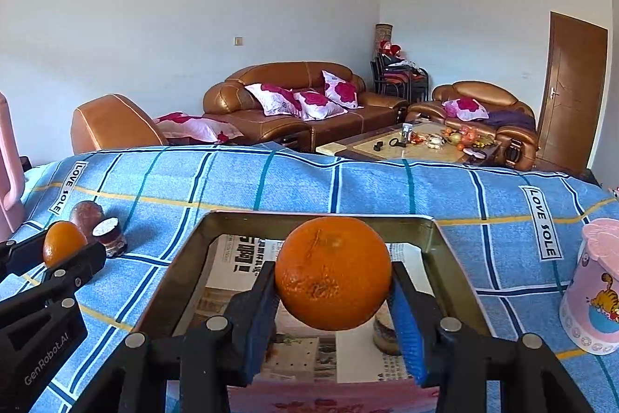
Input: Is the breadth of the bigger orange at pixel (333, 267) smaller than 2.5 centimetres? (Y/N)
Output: N
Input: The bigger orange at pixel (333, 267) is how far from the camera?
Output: About 9.6 centimetres from the camera.
